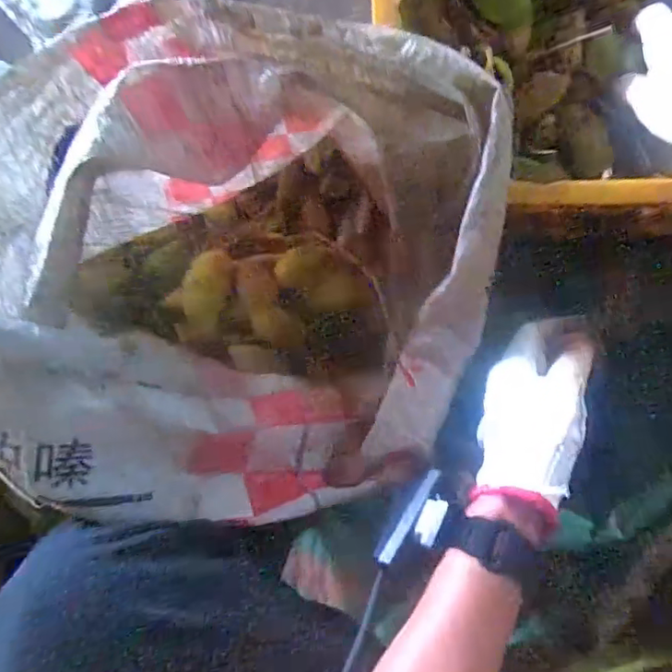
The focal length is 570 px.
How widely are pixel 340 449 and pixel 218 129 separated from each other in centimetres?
24.4

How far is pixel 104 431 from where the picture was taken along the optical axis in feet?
1.211

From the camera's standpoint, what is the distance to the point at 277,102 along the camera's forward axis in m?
0.383

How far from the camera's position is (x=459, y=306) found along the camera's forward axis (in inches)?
14.57

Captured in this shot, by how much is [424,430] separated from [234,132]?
0.800 feet

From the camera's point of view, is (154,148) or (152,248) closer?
(154,148)

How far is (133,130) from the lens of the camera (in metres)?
0.371

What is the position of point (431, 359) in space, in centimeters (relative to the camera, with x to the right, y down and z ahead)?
(6.7, 1.5, 38.1)

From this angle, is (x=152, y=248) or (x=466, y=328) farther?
(x=152, y=248)

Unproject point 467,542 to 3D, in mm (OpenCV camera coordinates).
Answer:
(77, 117, 321)

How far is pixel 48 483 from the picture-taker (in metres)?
0.360

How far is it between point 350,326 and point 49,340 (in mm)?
253

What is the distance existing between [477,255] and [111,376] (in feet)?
0.802

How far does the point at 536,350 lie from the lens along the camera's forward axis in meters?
0.385

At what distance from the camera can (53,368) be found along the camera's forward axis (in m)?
0.361

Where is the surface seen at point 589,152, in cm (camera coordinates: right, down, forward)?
(23.0, -16.7, 48.8)

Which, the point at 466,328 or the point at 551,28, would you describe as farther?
the point at 551,28

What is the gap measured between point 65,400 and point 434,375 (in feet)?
0.755

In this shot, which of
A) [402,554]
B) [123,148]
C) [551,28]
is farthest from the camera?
[551,28]

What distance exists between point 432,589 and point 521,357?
16.0 centimetres

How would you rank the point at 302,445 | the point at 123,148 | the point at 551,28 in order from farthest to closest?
the point at 551,28, the point at 302,445, the point at 123,148

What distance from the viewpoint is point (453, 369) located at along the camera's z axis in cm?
38.2

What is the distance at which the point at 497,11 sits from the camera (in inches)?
18.84
